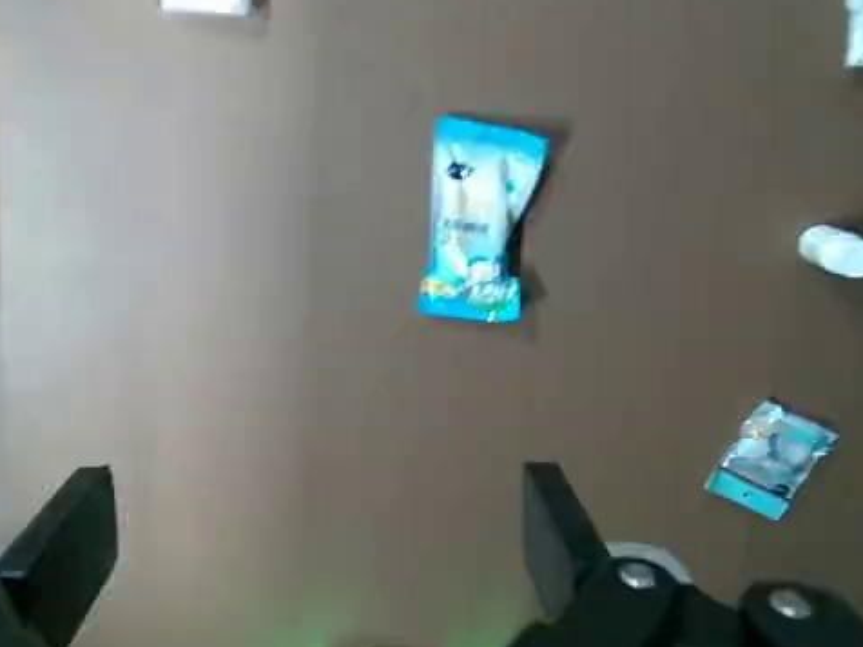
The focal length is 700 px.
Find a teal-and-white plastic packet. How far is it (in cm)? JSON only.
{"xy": [488, 164], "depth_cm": 59.4}
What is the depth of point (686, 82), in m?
0.576
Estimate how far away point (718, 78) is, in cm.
57.3
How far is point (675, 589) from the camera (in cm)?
9.4
